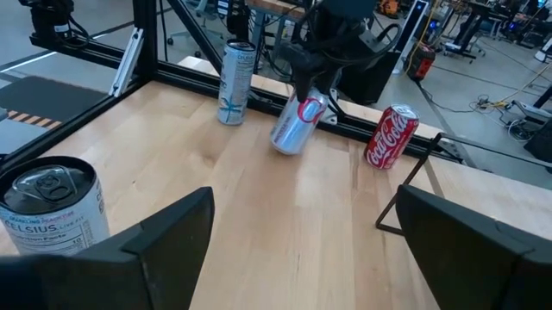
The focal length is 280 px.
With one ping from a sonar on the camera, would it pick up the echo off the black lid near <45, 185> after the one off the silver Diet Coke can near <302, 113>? No
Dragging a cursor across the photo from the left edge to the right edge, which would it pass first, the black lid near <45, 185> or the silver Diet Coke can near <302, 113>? The black lid
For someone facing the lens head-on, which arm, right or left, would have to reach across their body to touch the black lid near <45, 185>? Left
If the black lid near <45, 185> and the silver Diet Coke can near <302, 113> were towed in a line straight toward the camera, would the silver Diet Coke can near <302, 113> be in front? No
